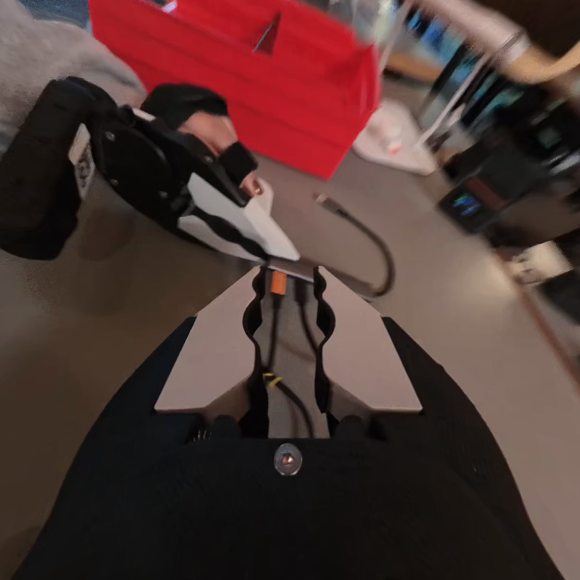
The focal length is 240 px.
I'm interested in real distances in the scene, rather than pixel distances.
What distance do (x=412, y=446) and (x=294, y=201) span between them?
288 mm

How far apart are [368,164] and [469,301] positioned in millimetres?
256

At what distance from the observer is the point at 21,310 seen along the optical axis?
169 mm

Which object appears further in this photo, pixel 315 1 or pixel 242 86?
pixel 315 1

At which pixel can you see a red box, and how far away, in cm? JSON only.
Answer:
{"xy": [251, 78], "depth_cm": 24.7}

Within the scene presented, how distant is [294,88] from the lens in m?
0.249

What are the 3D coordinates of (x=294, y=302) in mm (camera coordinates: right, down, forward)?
(5, 11, 237)

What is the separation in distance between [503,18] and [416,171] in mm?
186

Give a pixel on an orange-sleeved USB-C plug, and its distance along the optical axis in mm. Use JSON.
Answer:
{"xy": [278, 282], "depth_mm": 200}

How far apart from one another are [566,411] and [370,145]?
1.471ft

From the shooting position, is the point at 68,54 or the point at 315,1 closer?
the point at 68,54

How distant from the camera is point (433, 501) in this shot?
44mm

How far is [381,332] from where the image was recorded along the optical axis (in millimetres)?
87

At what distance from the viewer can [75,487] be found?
5.0 centimetres

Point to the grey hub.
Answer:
(342, 278)

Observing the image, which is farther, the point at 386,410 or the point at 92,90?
the point at 92,90

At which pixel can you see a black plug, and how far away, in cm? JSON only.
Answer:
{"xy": [302, 292], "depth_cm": 23.8}

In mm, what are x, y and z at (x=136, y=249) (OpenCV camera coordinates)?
(-134, -36, 214)

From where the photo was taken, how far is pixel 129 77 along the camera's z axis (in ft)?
0.660

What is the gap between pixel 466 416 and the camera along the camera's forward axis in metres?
0.061

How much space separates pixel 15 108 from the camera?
13.7 centimetres
